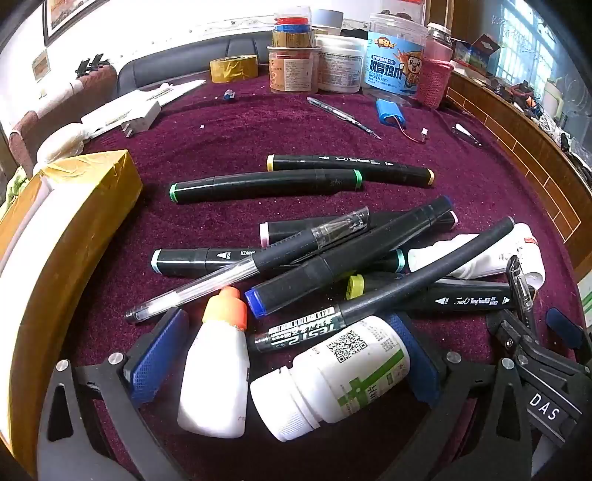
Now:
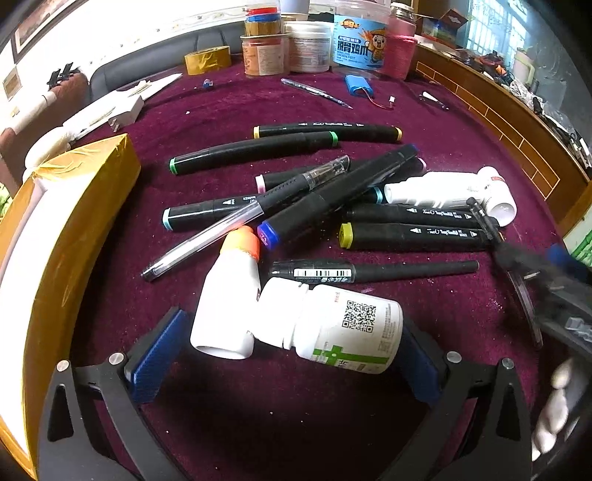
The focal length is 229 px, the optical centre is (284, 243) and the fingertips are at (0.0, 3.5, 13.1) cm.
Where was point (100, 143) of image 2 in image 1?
[103, 155]
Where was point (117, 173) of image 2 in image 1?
[113, 192]
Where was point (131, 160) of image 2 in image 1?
[131, 178]
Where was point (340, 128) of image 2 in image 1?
[366, 166]
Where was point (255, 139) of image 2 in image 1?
[267, 171]
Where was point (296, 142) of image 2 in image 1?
[314, 180]
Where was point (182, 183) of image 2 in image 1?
[182, 214]
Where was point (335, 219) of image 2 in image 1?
[344, 281]
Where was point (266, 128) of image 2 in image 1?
[282, 158]
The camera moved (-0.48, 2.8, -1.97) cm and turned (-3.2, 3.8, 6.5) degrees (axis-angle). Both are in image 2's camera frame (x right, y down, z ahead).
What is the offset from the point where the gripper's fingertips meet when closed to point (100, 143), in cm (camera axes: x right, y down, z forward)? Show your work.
Same point in image 1: (103, 155)
Lens distortion: large, but it mostly cancels out here
Without the rotation = (103, 155) rotated by (3.2, -3.8, -6.5) degrees = (62, 158)
Disparity in x = 62 − 100 = -38 px
Pixels from centre = 62 − 284 = -222 px
Depth = (focal length × move right − pixels from centre × move ahead) ÷ disparity = (229 × (-0.48) − (-222) × (-1.97)) ÷ (-38) = (-109.92 − 437.34) ÷ (-38) = -547.26 ÷ (-38) = 14.4 cm
Right of the camera ≈ -17.0 cm
Down from the camera ≈ -9.3 cm
From the fingertips = (right, down, depth) − fingertips = (-17.0, -9.3, 14.4) − (0.0, 3.5, 13.1) = (-17.0, -12.8, 1.3) cm
Would closing now pinch that exact spot? no
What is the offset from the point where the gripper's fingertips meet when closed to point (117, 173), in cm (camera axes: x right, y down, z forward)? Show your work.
Same point in image 1: (113, 192)
Lens distortion: large, but it mostly cancels out here
Without the rotation = (113, 192) rotated by (3.2, -3.8, -6.5) degrees = (80, 197)
Disparity in x = 80 − 117 = -37 px
Pixels from centre = 80 − 284 = -204 px
Depth = (focal length × move right − pixels from centre × move ahead) ÷ disparity = (229 × (-0.48) − (-204) × (-1.97)) ÷ (-37) = (-109.92 − 401.88) ÷ (-37) = -511.8 ÷ (-37) = 13.8 cm
Right of the camera ≈ -13.2 cm
Down from the camera ≈ -5.5 cm
From the fingertips = (right, down, depth) − fingertips = (-13.2, -5.5, 13.8) − (0.0, 3.5, 13.1) = (-13.2, -9.0, 0.7) cm
Would closing now pinch that exact spot? no
